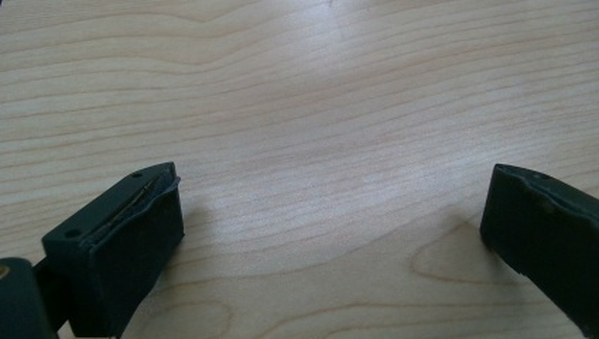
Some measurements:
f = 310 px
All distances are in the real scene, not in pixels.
**Question:** Can you measure the spot at pixel (150, 269) to the spot at pixel (54, 178)? Round it.
**Answer:** A straight line from the spot at pixel (150, 269) to the spot at pixel (54, 178) would be 6 cm long.

**Question:** What depth would a depth sensor at the camera report for the spot at pixel (481, 149)? Round it.
**Answer:** Seen from the camera, the spot at pixel (481, 149) lies at a depth of 11 cm.

**Question:** I need to know: is the spot at pixel (150, 269) over 10 cm from the camera?
**Answer:** no

**Question:** The spot at pixel (126, 170) is how far from the camera? Round it.
**Answer:** Relative to the camera, the spot at pixel (126, 170) sits at a depth of 11 cm.

**Question:** What's the as-the-crow-flies distance from the spot at pixel (137, 263) to the spot at pixel (481, 149)? Round it.
**Answer:** distance from the spot at pixel (137, 263) to the spot at pixel (481, 149) is roughly 11 cm

**Question:** Give the depth of the spot at pixel (137, 263) relative to the camera. Round it.
**Answer:** The image puts the spot at pixel (137, 263) at a depth of 7 cm.

**Question:** How far away from the viewer does the spot at pixel (54, 178) sit? Round it.
**Answer:** The camera sees the spot at pixel (54, 178) at a depth of 10 cm.

**Question:** what is distance of the spot at pixel (23, 85) to the camera
Round it.
**Answer:** The spot at pixel (23, 85) is at a depth of 12 cm.

